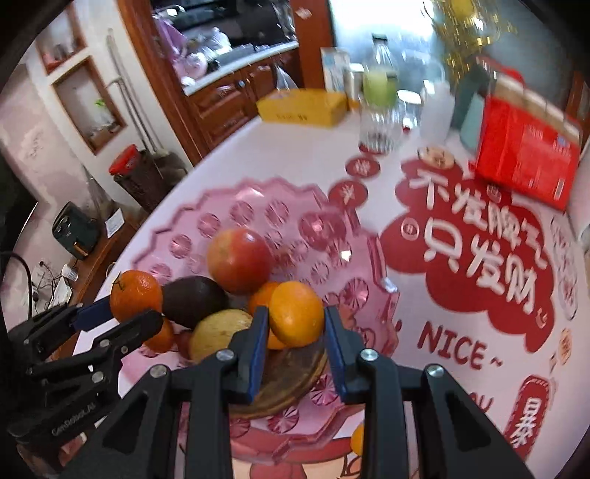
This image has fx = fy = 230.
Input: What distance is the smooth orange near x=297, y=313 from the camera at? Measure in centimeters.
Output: 10.7 cm
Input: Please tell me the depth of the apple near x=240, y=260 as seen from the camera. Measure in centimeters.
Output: 20.2 cm
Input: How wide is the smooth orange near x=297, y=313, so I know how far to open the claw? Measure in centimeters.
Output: 2.8 cm
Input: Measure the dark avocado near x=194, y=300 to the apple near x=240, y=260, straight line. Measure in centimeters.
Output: 6.0 cm
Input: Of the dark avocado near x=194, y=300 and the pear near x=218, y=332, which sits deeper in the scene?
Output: The dark avocado
